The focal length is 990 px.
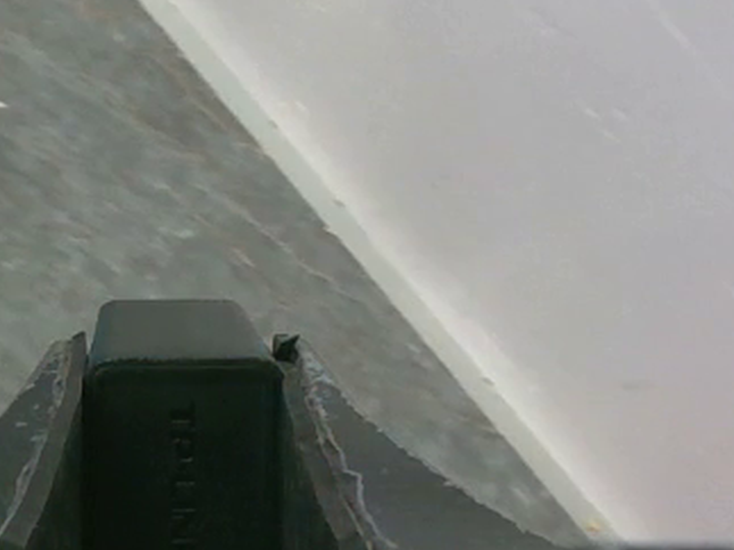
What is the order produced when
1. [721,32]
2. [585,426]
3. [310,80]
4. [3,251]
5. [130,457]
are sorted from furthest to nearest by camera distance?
[585,426], [310,80], [3,251], [721,32], [130,457]

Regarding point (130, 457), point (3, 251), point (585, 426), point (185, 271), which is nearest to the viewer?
point (130, 457)

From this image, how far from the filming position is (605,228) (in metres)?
0.547

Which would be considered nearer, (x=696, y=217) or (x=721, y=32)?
(x=721, y=32)

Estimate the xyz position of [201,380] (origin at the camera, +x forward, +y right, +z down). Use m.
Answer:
(0.123, -0.021, 0.013)

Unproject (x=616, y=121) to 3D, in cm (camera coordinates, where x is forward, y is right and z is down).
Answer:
(50.4, 11.9, -7.5)

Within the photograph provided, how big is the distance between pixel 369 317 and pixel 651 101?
0.210m

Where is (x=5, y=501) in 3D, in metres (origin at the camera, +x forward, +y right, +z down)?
(0.082, -0.032, 0.020)

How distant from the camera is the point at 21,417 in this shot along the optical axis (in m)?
0.105

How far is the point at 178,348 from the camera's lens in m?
0.128

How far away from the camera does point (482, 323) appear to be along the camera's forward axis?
2.086 ft

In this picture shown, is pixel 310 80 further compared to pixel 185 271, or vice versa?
pixel 310 80

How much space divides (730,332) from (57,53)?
397mm

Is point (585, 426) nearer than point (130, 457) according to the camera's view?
No

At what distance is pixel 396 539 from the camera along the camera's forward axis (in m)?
0.078

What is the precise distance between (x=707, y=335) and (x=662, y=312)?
25 millimetres

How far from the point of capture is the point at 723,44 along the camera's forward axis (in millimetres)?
453

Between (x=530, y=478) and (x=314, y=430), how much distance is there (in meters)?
0.554

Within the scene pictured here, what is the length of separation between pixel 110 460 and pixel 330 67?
1.593 feet

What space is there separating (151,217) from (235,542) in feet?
1.452

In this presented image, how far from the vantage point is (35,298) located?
1.628 ft

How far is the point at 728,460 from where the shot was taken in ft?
1.946

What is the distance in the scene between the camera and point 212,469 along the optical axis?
125 millimetres
